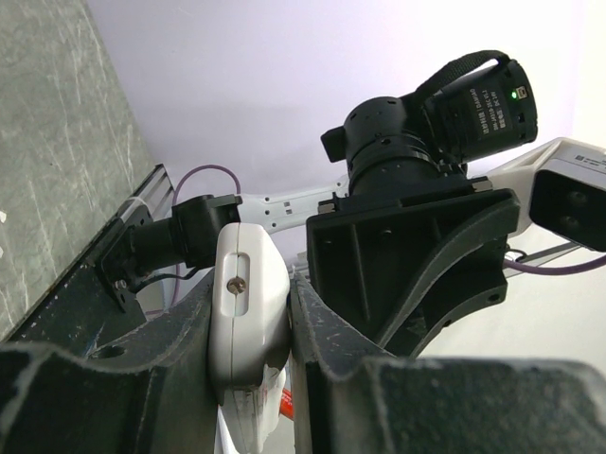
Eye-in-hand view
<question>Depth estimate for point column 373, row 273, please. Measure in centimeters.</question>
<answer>About 20.4 centimeters.</answer>
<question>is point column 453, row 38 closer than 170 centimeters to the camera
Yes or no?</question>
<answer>yes</answer>
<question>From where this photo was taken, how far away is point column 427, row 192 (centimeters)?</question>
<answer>Estimated at 21.3 centimeters.</answer>
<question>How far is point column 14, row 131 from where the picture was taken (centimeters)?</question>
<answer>About 35.6 centimeters.</answer>
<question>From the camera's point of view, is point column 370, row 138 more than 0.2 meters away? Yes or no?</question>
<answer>yes</answer>
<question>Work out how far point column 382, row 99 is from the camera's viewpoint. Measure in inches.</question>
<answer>Somewhere near 11.6 inches.</answer>
